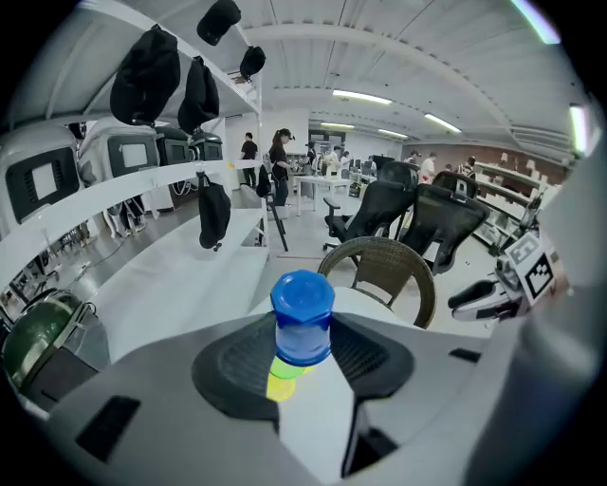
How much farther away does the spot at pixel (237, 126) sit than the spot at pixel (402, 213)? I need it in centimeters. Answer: 257
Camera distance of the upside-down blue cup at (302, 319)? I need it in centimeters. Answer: 10
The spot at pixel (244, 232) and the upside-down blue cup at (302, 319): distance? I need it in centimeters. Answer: 86
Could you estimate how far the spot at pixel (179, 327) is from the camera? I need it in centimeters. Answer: 31
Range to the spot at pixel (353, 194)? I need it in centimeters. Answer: 436
